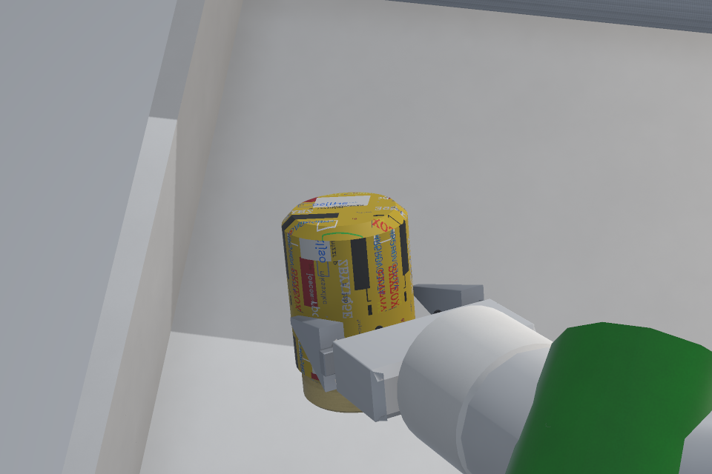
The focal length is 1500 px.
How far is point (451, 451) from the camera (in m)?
0.672
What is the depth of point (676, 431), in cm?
57.9
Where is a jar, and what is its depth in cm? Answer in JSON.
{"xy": [346, 272], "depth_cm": 78.8}
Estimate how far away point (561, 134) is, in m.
1.165
